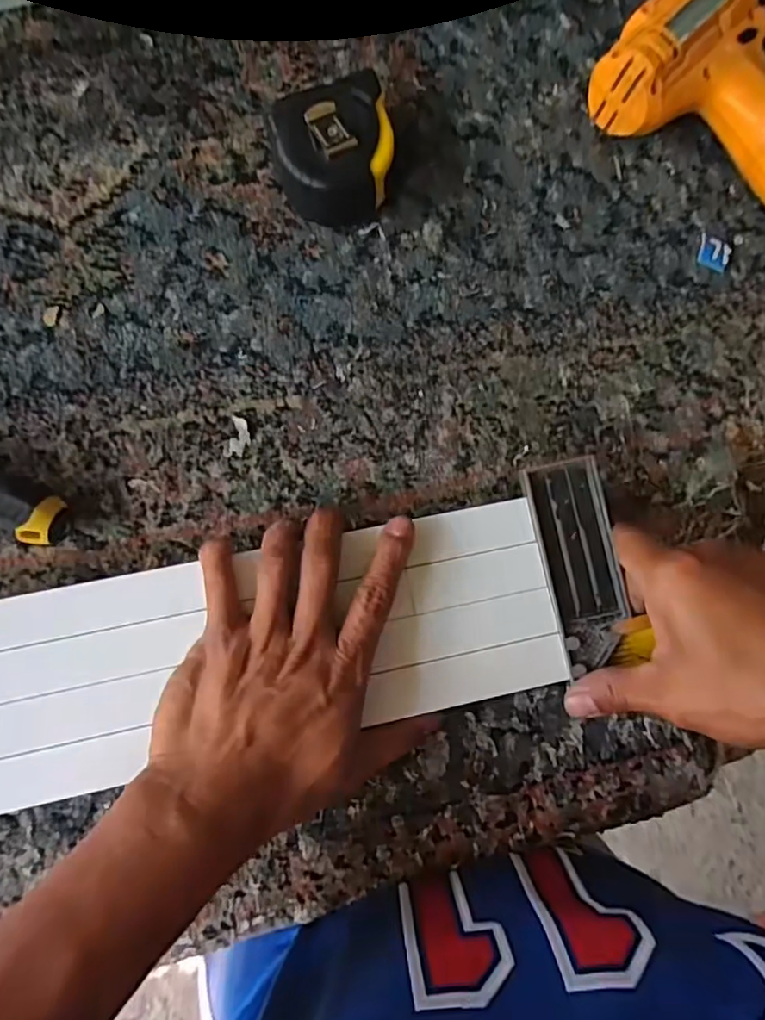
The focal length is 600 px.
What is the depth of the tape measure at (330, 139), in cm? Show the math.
Opposite edges: (340, 78), (340, 229)
Actual size ~ 8.8 cm
Size in the image = 229 - 78 = 151 px
Distance from the camera = focal length * actual size / size in the image = 600 * 8.8 / 151 = 35.0 cm
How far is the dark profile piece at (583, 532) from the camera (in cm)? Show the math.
Opposite edges: (557, 462), (597, 619)
Actual size ~ 8.9 cm
Size in the image = sqrt((597 - 557)**2 + (619 - 462)**2) = 162 px
Distance from the camera = focal length * actual size / size in the image = 600 * 8.9 / 162 = 33.0 cm
